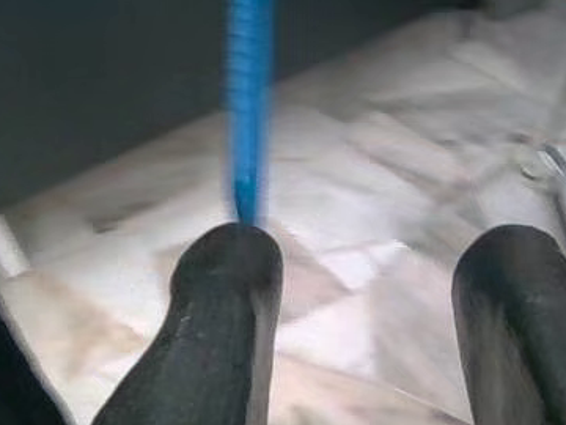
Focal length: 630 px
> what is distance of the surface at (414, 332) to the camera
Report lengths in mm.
About 920 millimetres.
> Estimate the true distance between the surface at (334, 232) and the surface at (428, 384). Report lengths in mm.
About 316 millimetres.
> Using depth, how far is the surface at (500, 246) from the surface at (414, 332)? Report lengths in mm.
About 863 millimetres.
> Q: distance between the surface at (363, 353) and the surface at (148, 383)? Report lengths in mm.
About 872 millimetres.
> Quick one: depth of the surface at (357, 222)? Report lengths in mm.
About 1080 millimetres.
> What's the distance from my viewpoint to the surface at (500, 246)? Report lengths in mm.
About 91 millimetres.
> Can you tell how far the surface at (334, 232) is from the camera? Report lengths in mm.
About 1069 millimetres.
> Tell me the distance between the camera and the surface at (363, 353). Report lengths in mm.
About 903 millimetres.
